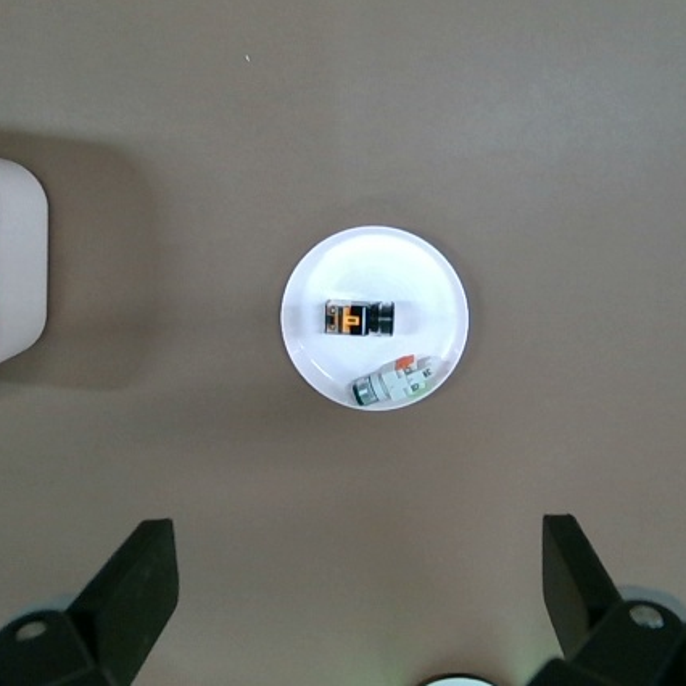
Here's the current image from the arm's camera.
Distance from the claw tips to the orange switch is estimated at 17.2 inches.
